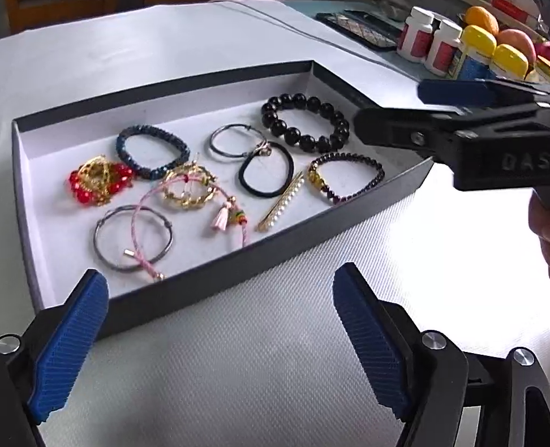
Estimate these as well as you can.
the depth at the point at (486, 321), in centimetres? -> 22 cm.
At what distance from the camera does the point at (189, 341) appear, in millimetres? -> 172 mm.
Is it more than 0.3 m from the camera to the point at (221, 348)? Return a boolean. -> False
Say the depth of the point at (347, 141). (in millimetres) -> 315 mm.
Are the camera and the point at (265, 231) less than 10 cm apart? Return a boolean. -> False
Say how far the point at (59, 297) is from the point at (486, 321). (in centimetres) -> 28 cm.
